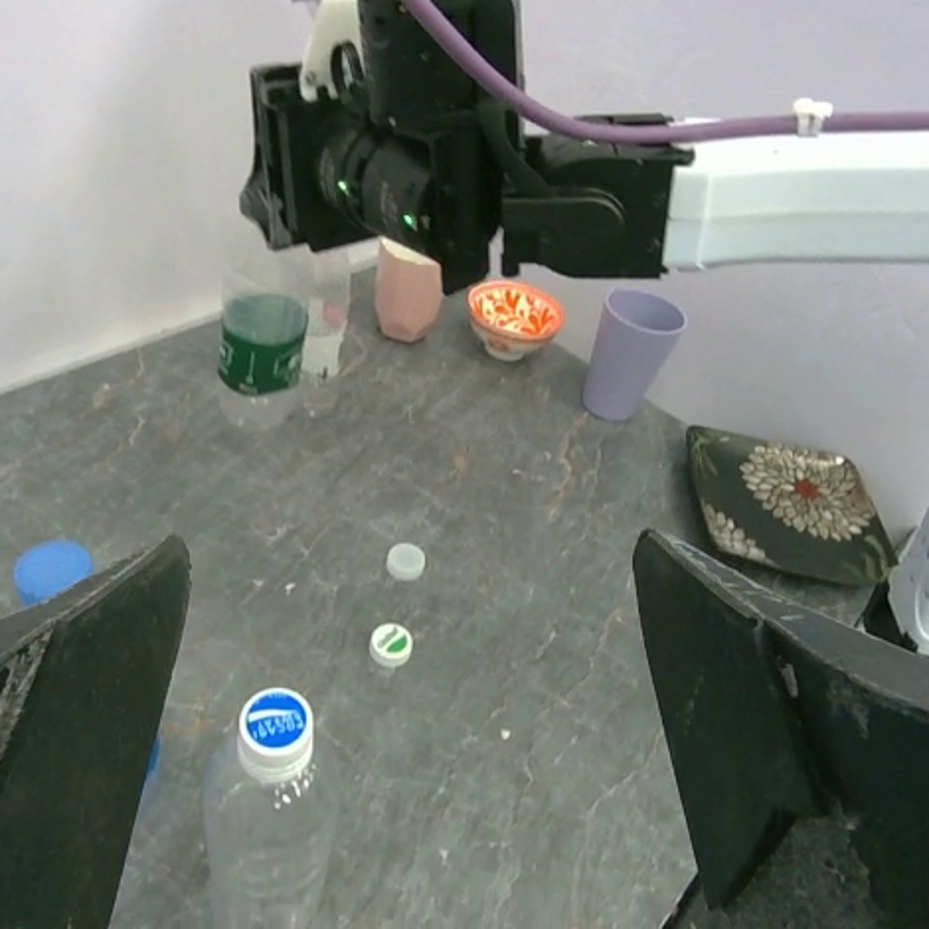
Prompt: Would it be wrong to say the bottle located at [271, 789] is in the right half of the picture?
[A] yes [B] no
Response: A

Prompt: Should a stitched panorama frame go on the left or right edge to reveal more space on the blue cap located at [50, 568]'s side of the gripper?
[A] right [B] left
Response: B

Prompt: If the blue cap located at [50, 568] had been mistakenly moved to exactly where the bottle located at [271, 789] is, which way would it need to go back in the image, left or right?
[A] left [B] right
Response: A

